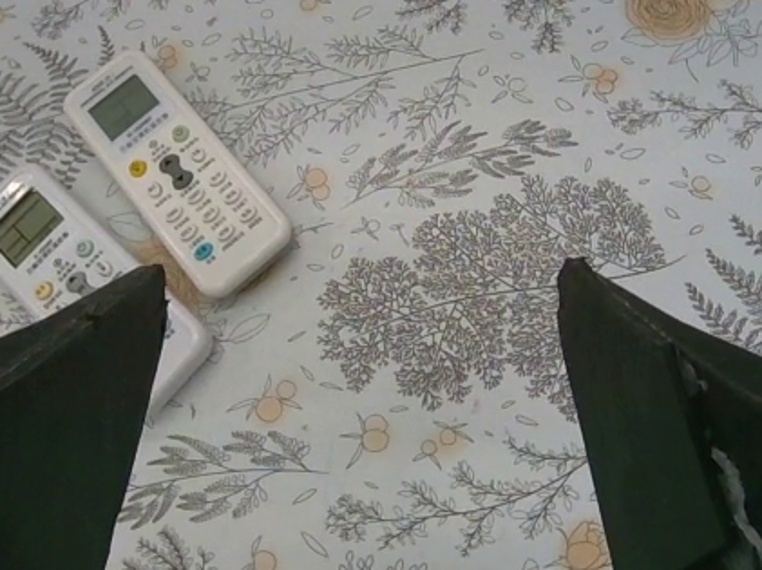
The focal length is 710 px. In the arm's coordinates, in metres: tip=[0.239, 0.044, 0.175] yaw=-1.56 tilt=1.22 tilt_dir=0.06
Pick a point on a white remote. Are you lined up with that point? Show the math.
White remote: pixel (219, 225)
Where the gripper would land, going straight down: (415, 368)
Offset right in the image ≈ -0.083 m
Offset up in the image ≈ 0.060 m
Image right, in the arm's axes = (cos(yaw), sin(yaw)) = (cos(-1.56), sin(-1.56)) = (0.011, -1.000)
Image up, in the arm's axes = (-sin(yaw), cos(yaw)) = (1.000, 0.011)
Move = offset right × image right + offset up × image up = -0.083 × (0.011, -1.000) + 0.060 × (1.000, 0.011) = (0.059, 0.084) m
Target = tip + move = (0.239, 0.044) + (0.059, 0.084) = (0.298, 0.128) m
Distance to move = √(0.059² + 0.084²) = 0.103 m
Lined up (within 0.02 m)? 0.103 ≥ 0.02, so no
